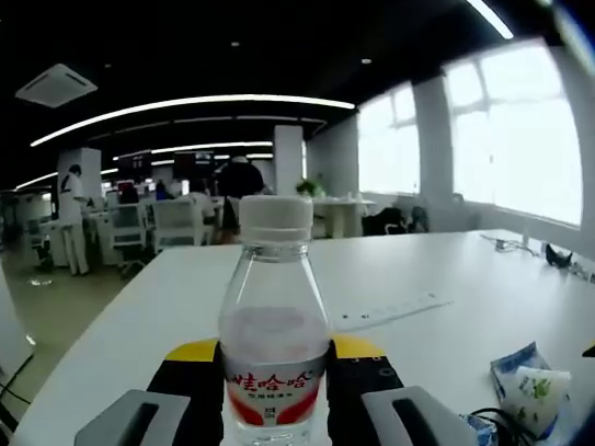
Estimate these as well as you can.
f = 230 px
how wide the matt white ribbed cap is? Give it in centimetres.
1.8 centimetres
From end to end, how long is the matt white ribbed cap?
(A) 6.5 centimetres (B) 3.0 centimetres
B
